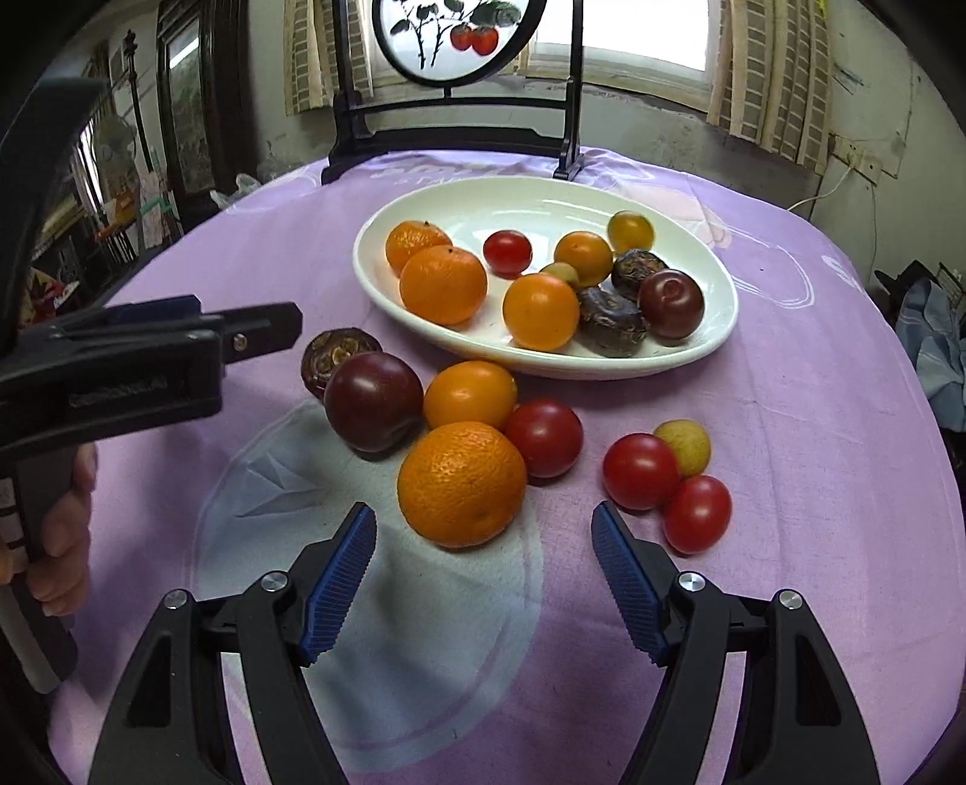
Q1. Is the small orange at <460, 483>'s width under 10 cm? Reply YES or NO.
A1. YES.

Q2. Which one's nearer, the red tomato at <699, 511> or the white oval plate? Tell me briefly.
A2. The red tomato.

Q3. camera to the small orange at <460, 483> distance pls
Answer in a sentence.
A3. I'd say 11.1 cm.

